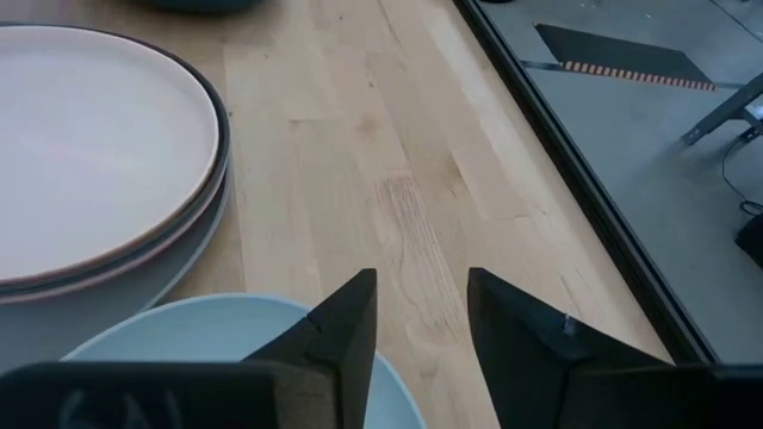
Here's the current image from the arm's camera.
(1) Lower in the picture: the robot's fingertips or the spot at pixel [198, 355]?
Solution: The spot at pixel [198, 355].
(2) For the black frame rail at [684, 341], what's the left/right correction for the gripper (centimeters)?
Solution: Right 21.6 cm.
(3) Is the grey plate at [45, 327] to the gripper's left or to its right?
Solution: Left.
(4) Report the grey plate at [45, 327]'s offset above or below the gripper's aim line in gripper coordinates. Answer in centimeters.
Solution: Down 5.8 cm.
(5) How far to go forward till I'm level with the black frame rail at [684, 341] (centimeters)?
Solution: 14.0 cm.
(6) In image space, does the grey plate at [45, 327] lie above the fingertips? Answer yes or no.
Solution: No.
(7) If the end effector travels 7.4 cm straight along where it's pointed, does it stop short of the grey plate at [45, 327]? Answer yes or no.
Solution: No.
